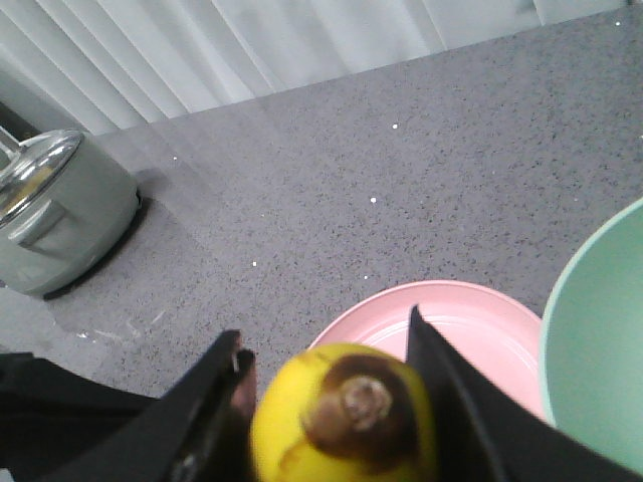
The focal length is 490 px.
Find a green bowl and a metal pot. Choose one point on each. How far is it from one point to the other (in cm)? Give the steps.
Green bowl: pixel (593, 318), depth ≈ 23.6 cm
Metal pot: pixel (67, 196), depth ≈ 68.5 cm
Gap in the image plane ≈ 48.2 cm
Depth gap = 68.5 - 23.6 = 44.9 cm
Total distance = √(gap in the image plane² + depth gap²) = √(48.2² + 44.9²) = 65.9 cm
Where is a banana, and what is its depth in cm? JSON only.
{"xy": [343, 416], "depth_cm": 7.2}
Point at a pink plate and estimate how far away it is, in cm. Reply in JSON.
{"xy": [494, 331], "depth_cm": 32.5}
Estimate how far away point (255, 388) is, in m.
0.086
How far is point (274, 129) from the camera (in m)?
0.750
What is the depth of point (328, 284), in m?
0.457
